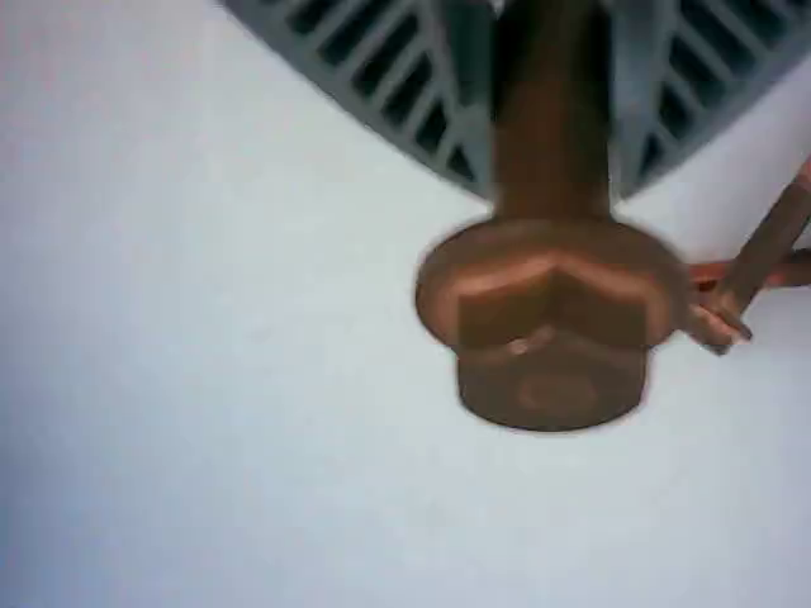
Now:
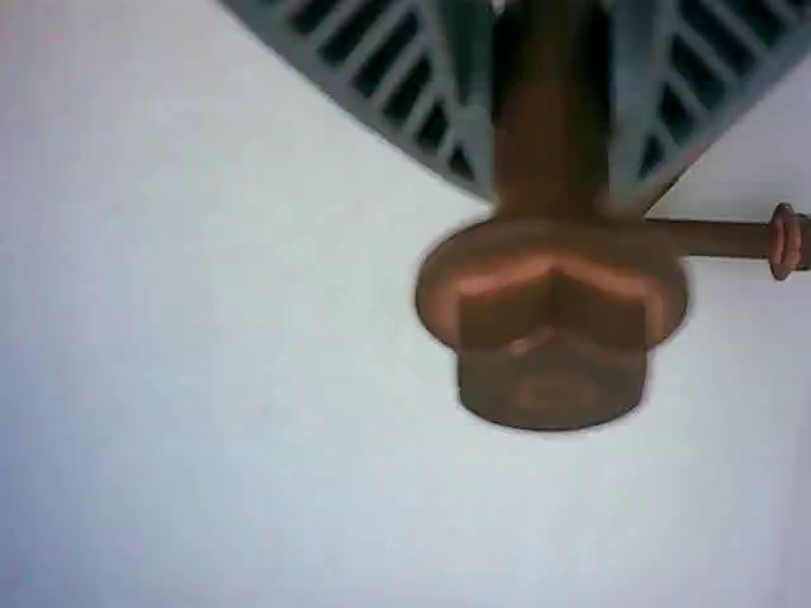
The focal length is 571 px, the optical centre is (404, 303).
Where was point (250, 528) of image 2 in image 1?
[217, 522]
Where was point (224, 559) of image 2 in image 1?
[196, 556]
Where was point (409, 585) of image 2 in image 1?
[381, 549]
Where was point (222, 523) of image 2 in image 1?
[188, 522]
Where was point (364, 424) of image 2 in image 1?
[315, 402]
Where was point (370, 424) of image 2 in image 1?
[322, 401]
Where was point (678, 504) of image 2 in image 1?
[626, 428]
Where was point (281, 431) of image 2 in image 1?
[234, 422]
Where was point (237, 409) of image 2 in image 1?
[186, 408]
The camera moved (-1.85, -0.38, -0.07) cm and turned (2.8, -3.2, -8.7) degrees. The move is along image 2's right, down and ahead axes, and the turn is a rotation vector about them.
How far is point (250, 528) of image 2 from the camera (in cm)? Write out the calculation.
In image 1: (217, 522)
Lens distortion: small
Without the rotation = (217, 522) rotated by (-2.8, 3.2, 8.7) degrees = (216, 521)
Parallax in x = 216 - 250 = -34 px
Pixels from centre = 216 - 404 = -188 px
Depth = (focal length × move right - pixels from centre × move ahead) / parallax = (571 × (-1.85) - (-188) × (-0.07)) / (-34) = (-1056.35 - 13.16) / (-34) = -1069.51 / (-34) = 31.5 cm
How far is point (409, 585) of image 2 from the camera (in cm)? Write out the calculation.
In image 1: (381, 549)
Lens distortion: small
Without the rotation = (381, 549) rotated by (-2.8, 3.2, 8.7) degrees = (373, 578)
Parallax in x = 373 - 409 = -36 px
Pixels from centre = 373 - 404 = -31 px
Depth = (focal length × move right - pixels from centre × move ahead) / parallax = (571 × (-1.85) - (-31) × (-0.07)) / (-36) = (-1056.35 - 2.17) / (-36) = -1058.52 / (-36) = 29.4 cm
